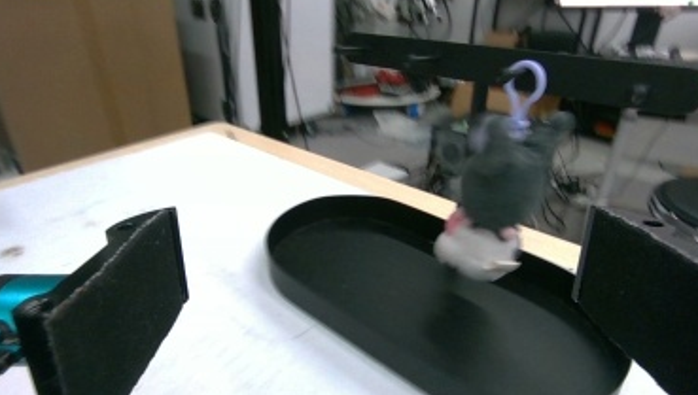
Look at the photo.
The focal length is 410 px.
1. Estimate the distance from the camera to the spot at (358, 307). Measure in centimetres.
Approximately 33.2cm
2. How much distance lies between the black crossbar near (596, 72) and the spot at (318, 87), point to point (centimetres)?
Approximately 251.2cm
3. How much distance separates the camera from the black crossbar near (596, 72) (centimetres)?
Approximately 24.5cm
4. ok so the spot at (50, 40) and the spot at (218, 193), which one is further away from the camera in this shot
The spot at (50, 40)
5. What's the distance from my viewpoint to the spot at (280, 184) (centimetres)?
Approximately 53.3cm
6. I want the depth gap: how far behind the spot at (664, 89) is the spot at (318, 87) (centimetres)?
Approximately 242.5cm
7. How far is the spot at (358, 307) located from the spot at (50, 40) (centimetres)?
Approximately 185.7cm
